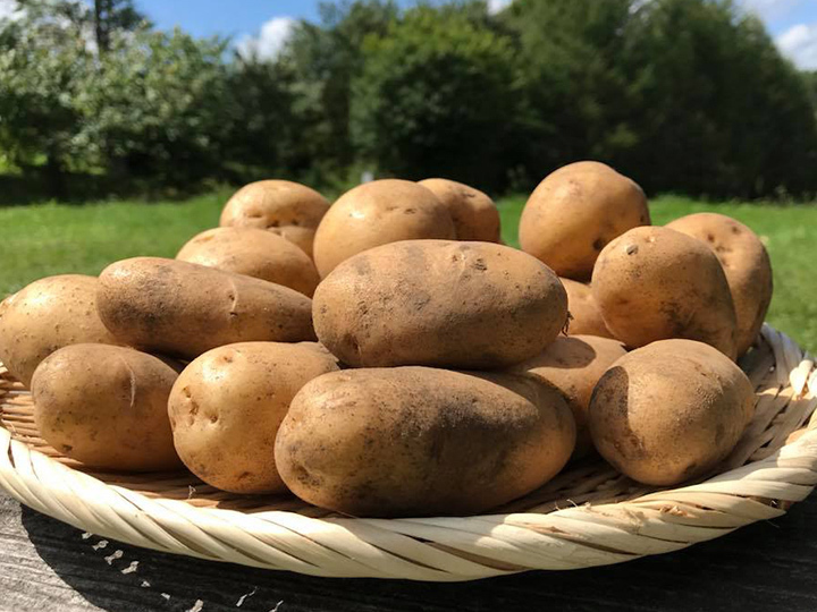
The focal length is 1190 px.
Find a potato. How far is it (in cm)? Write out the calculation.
Position in the image: (422, 441)
Edges: (277, 448), (574, 434)
Size in pixels = sqrt((574 - 277)^2 + (448 - 434)^2) = 297 px
True size: about 11.5 cm
Depth = focal length * true size / size in pixels = 1190 * 11.5 / 297 = 46.1 cm
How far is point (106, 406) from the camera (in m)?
0.478
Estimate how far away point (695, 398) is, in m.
0.470
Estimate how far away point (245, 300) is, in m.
0.490
